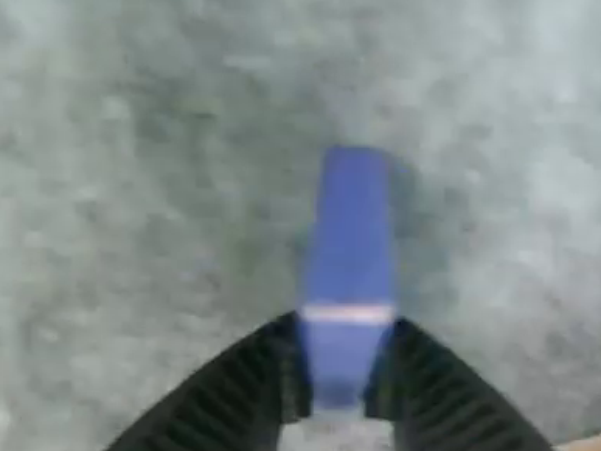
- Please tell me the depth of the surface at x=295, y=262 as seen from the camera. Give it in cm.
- 11.4 centimetres from the camera.
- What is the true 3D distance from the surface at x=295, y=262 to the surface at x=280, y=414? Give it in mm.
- It's about 24 millimetres.
